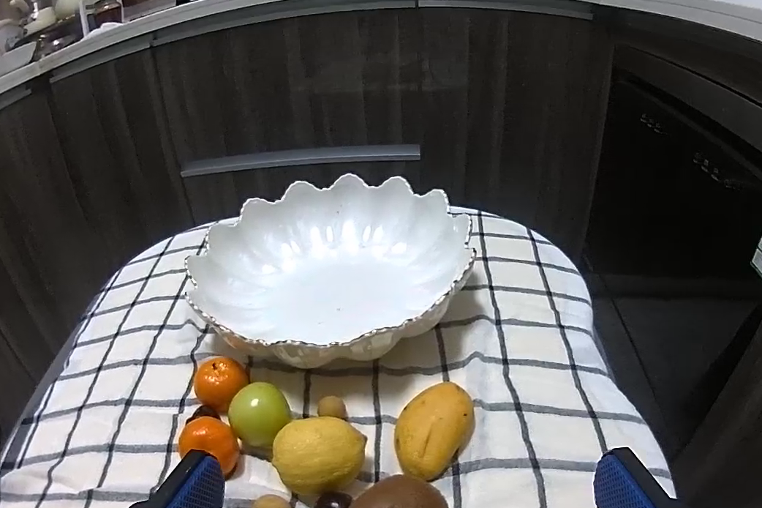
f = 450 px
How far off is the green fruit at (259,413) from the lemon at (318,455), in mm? 63 mm.
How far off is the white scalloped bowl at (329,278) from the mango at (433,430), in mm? 241 mm.
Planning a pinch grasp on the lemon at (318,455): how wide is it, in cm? 6.4 cm.
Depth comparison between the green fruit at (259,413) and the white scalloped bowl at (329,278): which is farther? The white scalloped bowl.
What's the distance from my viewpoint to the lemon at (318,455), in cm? 28.0 cm.
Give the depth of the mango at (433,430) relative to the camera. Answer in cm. 30.8 cm.
